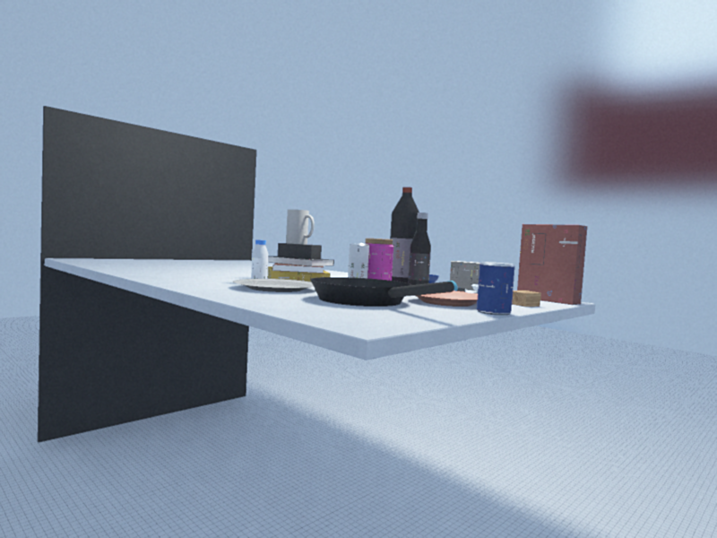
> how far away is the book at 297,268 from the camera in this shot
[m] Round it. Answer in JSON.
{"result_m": 1.4}
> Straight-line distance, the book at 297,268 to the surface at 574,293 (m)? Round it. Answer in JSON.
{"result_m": 0.8}
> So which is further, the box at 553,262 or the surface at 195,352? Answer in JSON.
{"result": "surface at 195,352"}
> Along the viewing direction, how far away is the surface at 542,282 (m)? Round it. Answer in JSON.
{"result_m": 1.4}
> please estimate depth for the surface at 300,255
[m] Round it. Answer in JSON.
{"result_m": 1.5}
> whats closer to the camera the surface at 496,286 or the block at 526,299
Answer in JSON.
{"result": "surface at 496,286"}
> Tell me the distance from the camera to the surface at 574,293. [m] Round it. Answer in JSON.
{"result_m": 1.3}
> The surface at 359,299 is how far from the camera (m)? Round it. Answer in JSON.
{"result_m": 1.0}
